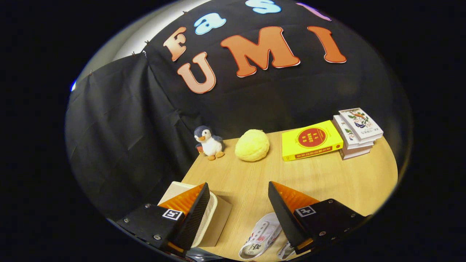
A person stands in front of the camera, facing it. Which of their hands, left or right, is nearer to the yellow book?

Left

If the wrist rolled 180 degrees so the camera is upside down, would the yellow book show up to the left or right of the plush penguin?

Left

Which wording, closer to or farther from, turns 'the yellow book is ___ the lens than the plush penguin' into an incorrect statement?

Farther from

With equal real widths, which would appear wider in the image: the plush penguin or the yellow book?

The yellow book

